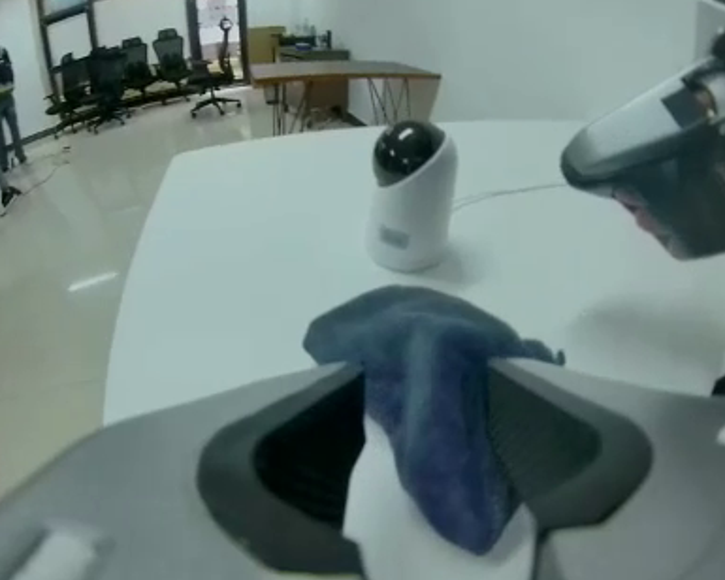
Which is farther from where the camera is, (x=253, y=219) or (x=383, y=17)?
(x=383, y=17)

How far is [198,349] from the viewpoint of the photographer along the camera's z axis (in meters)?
0.184

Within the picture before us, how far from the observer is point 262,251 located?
245 mm

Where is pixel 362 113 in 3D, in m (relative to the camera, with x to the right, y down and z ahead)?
(-0.044, -1.570, 2.239)

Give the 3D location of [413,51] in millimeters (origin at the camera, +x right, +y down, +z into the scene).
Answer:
(267, -1452, 1330)

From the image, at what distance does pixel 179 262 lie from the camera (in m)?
0.235

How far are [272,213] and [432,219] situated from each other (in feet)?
0.575

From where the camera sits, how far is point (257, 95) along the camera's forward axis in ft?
10.828

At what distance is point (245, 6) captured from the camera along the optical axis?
2.840 metres

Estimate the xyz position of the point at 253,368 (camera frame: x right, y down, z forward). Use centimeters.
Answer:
(-6.7, 4.9, 17.6)

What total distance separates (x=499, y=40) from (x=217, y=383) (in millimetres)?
1449

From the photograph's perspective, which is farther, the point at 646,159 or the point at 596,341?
the point at 596,341

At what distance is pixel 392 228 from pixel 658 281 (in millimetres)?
274

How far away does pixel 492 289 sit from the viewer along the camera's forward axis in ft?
0.678

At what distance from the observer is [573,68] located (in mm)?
624

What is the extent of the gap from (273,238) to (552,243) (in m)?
0.268

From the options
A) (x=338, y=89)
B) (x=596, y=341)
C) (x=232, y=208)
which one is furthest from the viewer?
(x=338, y=89)

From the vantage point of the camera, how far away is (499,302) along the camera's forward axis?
0.649ft

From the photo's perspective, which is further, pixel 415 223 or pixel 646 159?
pixel 415 223

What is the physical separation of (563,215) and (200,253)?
38.3 cm

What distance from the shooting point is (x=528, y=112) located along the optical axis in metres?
0.877

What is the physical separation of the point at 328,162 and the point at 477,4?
4.328 ft

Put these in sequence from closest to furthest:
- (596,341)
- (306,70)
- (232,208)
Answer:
(596,341) < (232,208) < (306,70)
